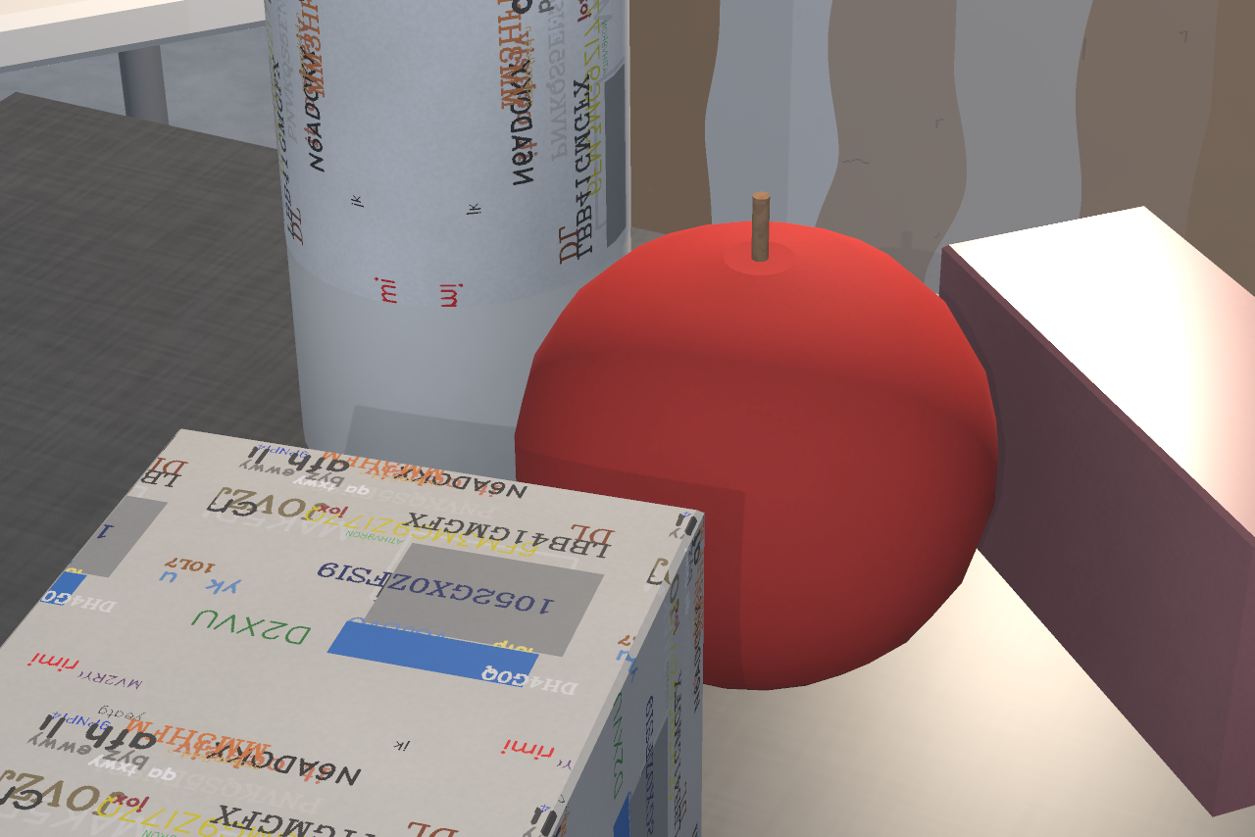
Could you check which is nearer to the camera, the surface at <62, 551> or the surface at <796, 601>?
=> the surface at <796, 601>
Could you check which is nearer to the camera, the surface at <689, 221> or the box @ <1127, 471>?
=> the box @ <1127, 471>
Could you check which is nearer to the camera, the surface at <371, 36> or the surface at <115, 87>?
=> the surface at <371, 36>
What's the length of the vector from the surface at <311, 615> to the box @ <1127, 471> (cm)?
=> 13.6 centimeters
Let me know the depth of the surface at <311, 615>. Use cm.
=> 29.0 centimeters
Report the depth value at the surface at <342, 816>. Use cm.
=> 26.0 centimeters
